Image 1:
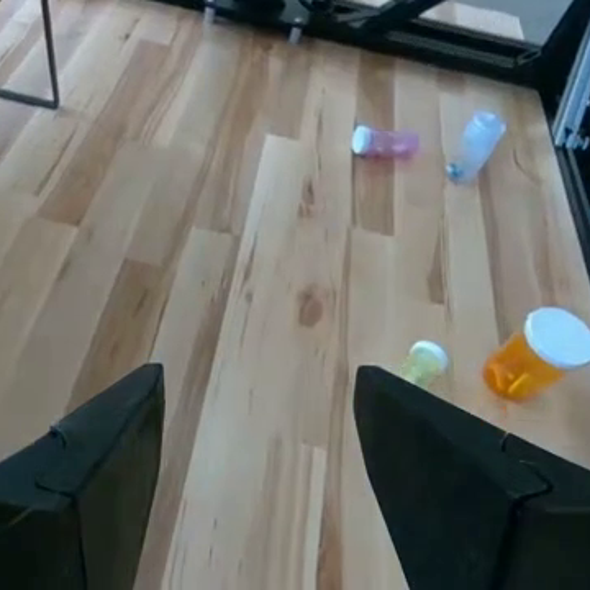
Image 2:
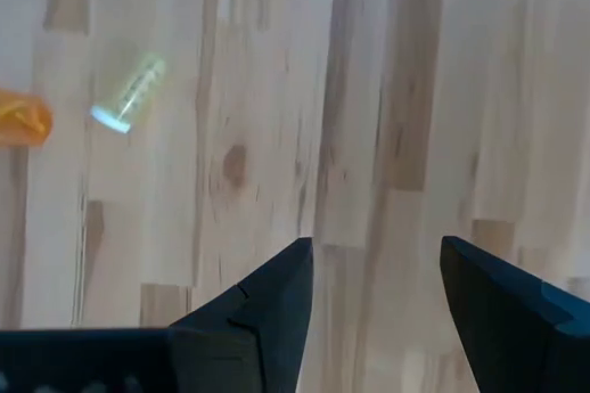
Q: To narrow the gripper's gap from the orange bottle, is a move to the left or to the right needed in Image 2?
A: left
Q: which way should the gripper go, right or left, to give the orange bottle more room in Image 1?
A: left
